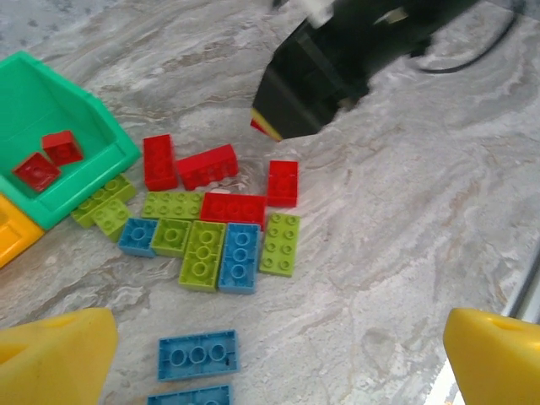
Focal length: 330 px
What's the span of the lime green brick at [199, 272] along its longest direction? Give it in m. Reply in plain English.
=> End to end, the lime green brick at [199, 272] spans about 0.066 m.
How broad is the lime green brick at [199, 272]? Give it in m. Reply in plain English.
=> The physical width of the lime green brick at [199, 272] comes out to 0.035 m.
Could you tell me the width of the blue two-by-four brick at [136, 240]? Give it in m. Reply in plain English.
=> The blue two-by-four brick at [136, 240] measures 0.030 m across.
